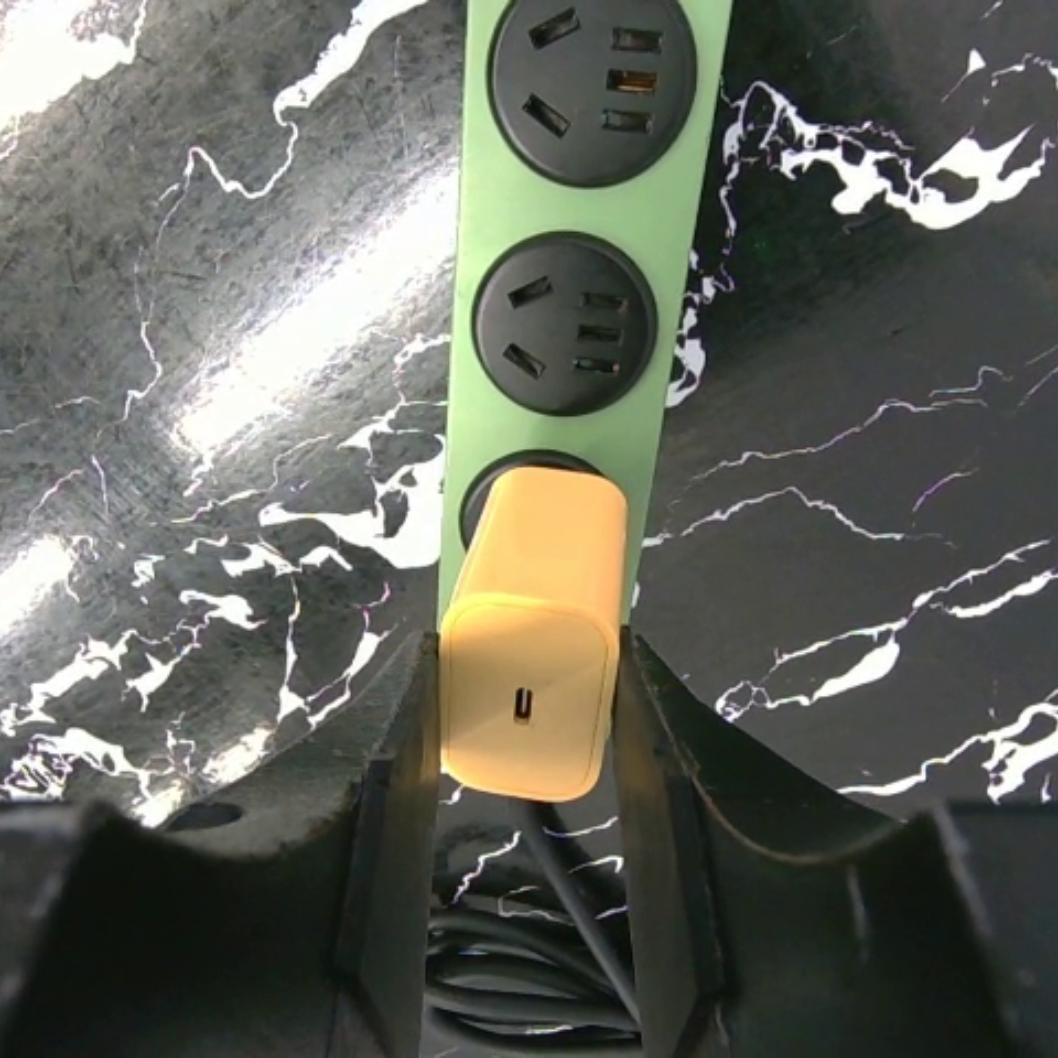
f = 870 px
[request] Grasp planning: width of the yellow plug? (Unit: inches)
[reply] ~1.0 inches.
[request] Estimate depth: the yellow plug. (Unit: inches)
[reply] ~4.9 inches.
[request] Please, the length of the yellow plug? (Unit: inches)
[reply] ~2.3 inches.
